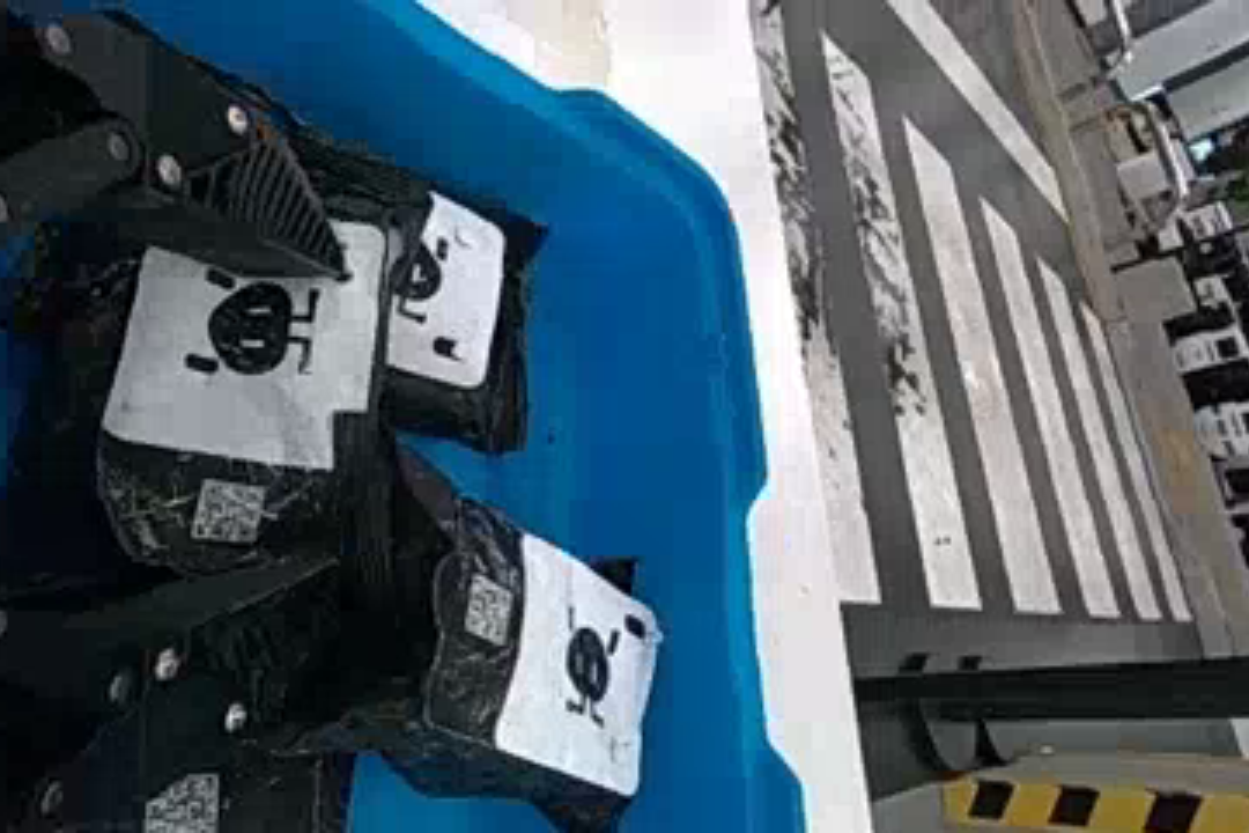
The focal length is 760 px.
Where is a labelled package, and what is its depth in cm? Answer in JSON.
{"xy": [456, 327], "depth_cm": 21.7}
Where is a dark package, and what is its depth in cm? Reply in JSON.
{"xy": [466, 737], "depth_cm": 15.7}
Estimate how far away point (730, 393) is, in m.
0.260
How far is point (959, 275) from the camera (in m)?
3.184
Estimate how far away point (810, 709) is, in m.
0.364
